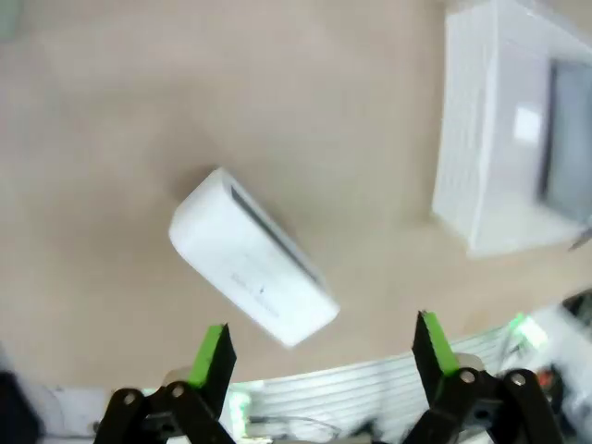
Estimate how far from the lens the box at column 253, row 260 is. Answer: approx. 0.211 m
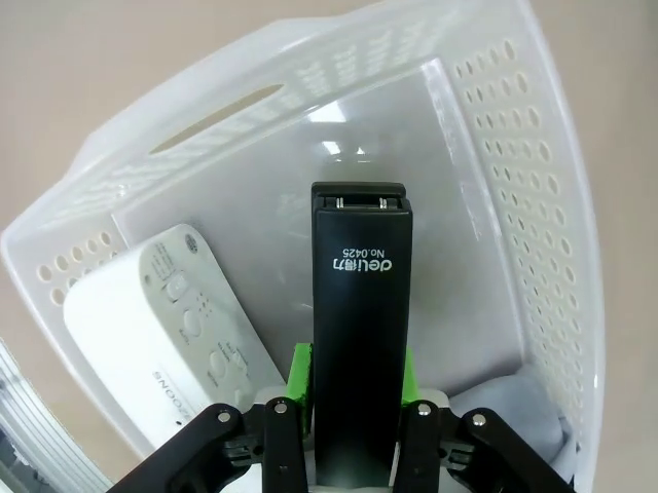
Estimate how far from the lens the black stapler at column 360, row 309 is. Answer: approx. 0.103 m
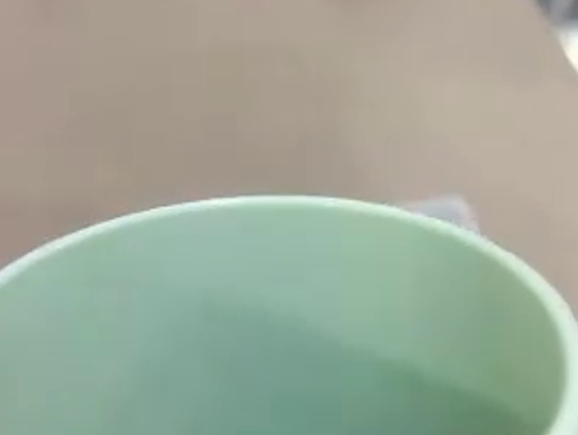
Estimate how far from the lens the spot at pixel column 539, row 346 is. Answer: approx. 0.093 m
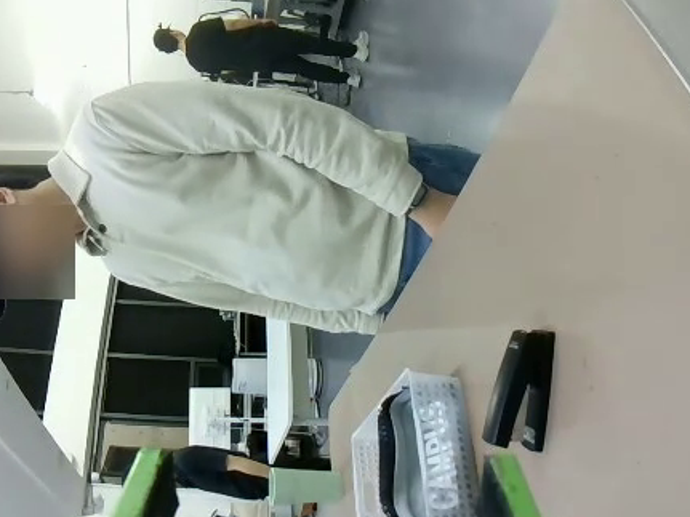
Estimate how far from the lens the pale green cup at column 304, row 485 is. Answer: approx. 1.212 m
